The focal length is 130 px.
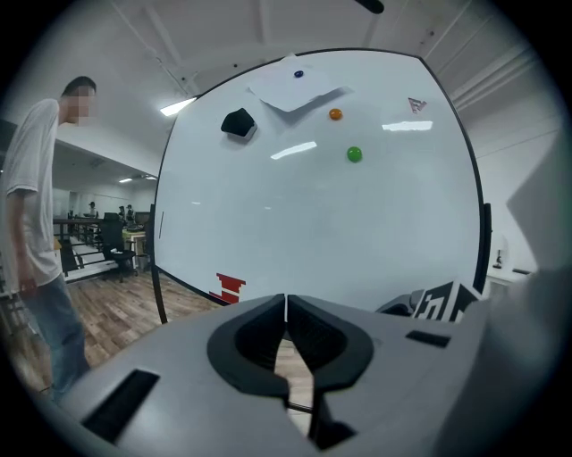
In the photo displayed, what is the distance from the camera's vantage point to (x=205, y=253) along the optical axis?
0.395 metres

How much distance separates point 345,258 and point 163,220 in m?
0.748

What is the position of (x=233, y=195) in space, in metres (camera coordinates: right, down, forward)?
(-0.146, -0.093, 0.357)

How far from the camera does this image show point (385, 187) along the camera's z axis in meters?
0.234

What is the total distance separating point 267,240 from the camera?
31.9 cm

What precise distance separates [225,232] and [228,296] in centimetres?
19.4

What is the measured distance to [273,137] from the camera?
1.049 ft

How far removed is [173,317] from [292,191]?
2027 millimetres

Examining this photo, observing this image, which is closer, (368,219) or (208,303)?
(368,219)

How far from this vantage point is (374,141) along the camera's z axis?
0.238m

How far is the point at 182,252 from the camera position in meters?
0.442

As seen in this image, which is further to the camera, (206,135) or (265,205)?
(206,135)

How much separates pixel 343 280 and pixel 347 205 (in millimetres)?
156

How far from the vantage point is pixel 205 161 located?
40.7 cm

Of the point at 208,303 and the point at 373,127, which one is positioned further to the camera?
the point at 208,303

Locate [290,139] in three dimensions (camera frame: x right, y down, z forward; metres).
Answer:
(0.012, -0.223, 0.303)

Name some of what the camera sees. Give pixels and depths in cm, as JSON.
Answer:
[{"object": "black eraser", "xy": [237, 122], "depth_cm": 31.5}, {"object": "orange magnet", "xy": [336, 112], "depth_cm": 25.5}]

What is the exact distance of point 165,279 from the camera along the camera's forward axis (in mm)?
1964
